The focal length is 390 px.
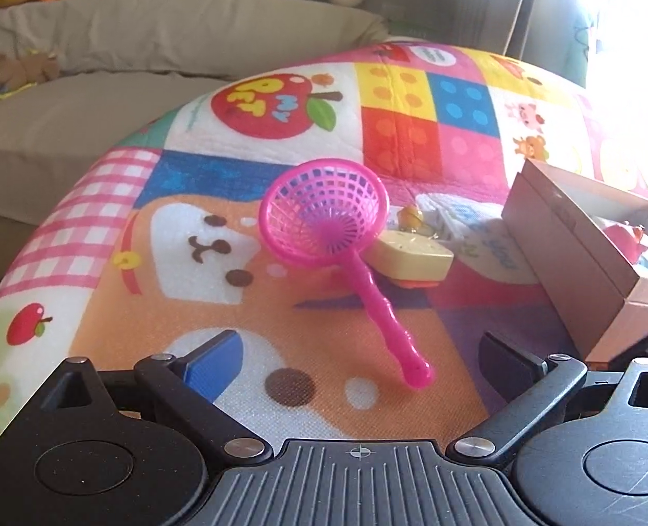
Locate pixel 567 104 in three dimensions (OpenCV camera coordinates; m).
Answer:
(0.405, -0.263, 0.520)

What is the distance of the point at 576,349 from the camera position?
8.37 inches

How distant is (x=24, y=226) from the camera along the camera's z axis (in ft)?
2.037

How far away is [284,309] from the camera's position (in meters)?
0.211

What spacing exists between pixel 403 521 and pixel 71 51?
144.1 cm

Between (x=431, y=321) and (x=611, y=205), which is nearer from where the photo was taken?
(x=431, y=321)

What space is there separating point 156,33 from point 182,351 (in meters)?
1.162

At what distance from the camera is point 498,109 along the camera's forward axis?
477mm

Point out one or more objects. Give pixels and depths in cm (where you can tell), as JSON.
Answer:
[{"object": "box", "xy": [566, 246], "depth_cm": 24.4}, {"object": "yellow cat-face case", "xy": [411, 255], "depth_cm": 21.9}, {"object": "pink net scoop", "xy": [324, 220]}, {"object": "grey sofa", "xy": [95, 51], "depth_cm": 95.8}, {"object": "colourful mat", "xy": [409, 130], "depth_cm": 42.5}]

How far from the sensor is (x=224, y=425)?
0.234ft

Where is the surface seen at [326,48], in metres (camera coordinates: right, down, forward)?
(-0.002, -0.622, 1.012)

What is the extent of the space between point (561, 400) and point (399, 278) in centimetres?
15.4

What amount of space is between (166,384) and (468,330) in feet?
0.603

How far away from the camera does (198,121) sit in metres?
0.363

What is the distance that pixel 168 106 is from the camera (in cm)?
74.9

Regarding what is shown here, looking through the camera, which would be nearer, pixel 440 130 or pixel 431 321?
pixel 431 321

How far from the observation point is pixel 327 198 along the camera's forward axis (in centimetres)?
25.7

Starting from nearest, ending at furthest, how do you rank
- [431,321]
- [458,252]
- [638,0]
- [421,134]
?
[431,321], [458,252], [421,134], [638,0]
